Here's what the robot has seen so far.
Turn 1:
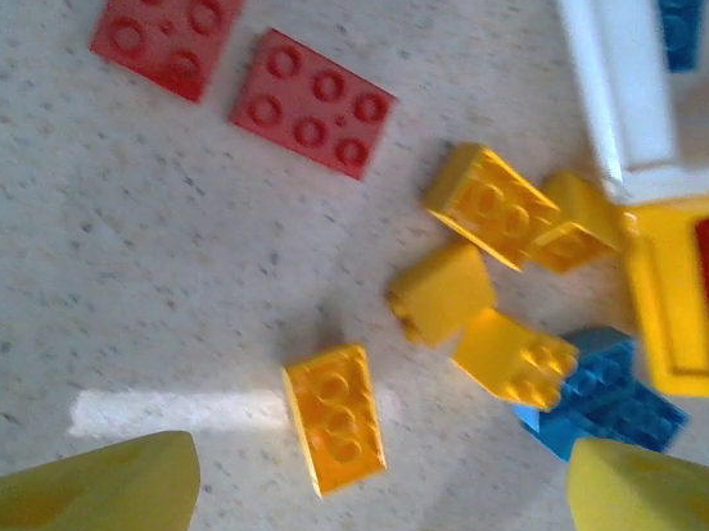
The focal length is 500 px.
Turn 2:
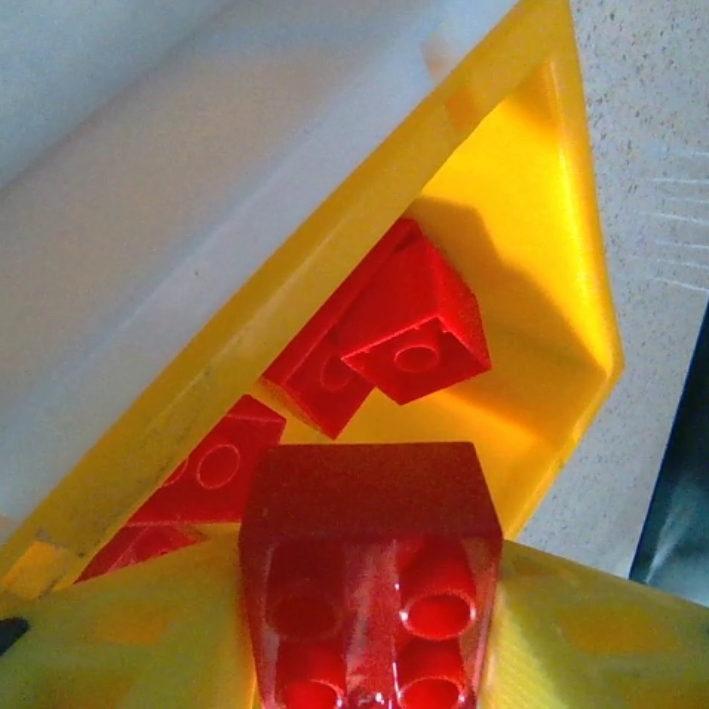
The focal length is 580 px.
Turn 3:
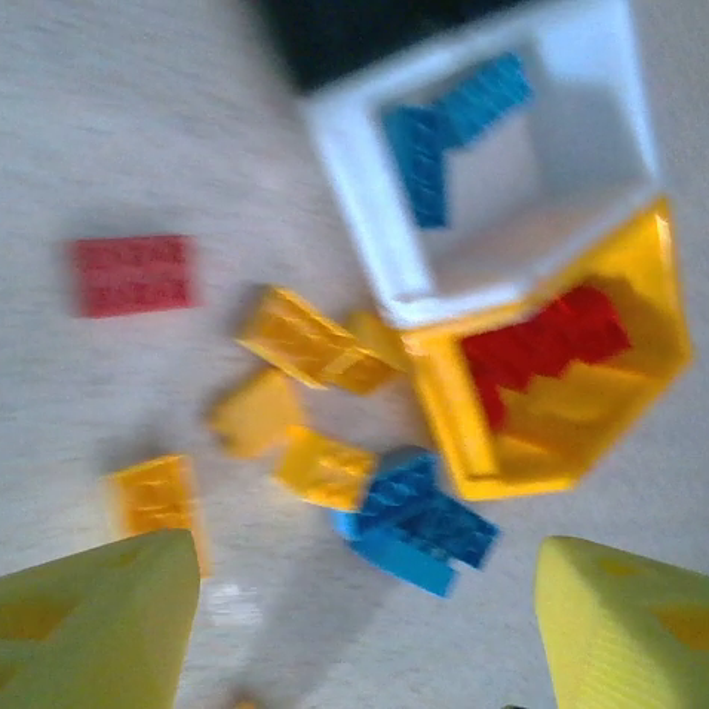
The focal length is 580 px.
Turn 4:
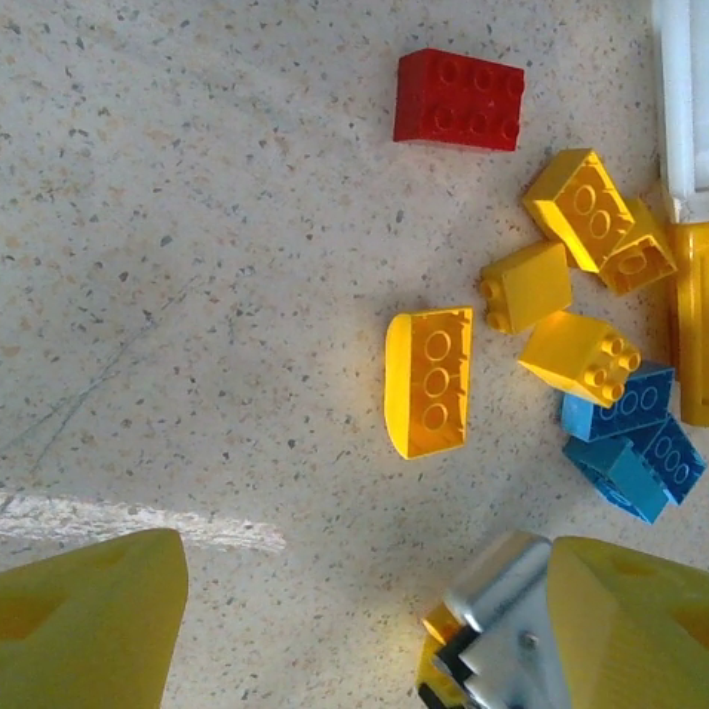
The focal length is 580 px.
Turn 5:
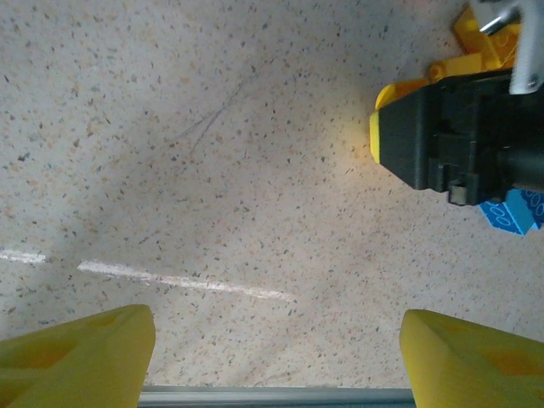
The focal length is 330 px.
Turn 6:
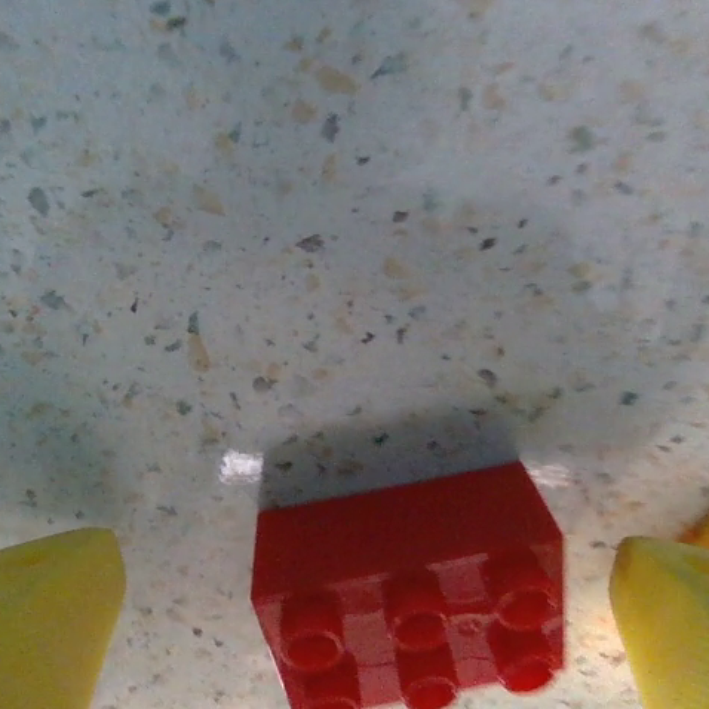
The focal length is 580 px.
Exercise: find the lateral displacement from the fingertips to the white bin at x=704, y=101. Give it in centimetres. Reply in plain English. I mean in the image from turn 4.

The TCP must translate sideways to align with the white bin at x=704, y=101, by 14.9 cm right.

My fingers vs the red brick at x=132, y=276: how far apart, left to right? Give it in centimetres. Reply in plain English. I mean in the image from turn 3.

The horizontal offset in the image from the tool tip to the red brick at x=132, y=276 is 9.8 cm left.

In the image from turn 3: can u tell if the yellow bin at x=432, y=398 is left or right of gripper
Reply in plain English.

In the photo, the yellow bin at x=432, y=398 is found to the right of the gripper.

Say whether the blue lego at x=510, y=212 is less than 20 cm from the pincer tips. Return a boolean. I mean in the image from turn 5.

False

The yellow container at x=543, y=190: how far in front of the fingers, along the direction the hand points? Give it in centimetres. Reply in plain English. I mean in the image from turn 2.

The along-axis distance from the fingertips to the yellow container at x=543, y=190 works out to 6.4 cm.

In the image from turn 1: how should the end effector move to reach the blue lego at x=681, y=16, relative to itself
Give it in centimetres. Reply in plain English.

The TCP reaches the blue lego at x=681, y=16 after a tool-frame translation of 12.0 cm right, 7.7 cm up and 16.2 cm forward.

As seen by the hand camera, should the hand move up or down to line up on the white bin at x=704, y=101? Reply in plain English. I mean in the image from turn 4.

The gripper, to aim squarely at the white bin at x=704, y=101, must move in the image up.

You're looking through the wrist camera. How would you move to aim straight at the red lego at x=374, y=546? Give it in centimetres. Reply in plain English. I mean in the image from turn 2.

The end effector points straight at the red lego at x=374, y=546 after shifting 0.1 cm right and 2.1 cm up.

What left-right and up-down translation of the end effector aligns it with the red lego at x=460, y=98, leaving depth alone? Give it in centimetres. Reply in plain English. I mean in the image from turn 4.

For a straight-on approach to the red lego at x=460, y=98, shift the end effector 3.5 cm right and 5.9 cm up.

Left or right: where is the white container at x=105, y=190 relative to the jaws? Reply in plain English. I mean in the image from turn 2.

Horizontally, the white container at x=105, y=190 is offset from the gripper to the left.

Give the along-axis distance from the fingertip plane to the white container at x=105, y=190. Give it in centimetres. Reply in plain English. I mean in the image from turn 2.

Measured along the approach axis, the fingertips are short of the white container at x=105, y=190 by 3.0 cm.

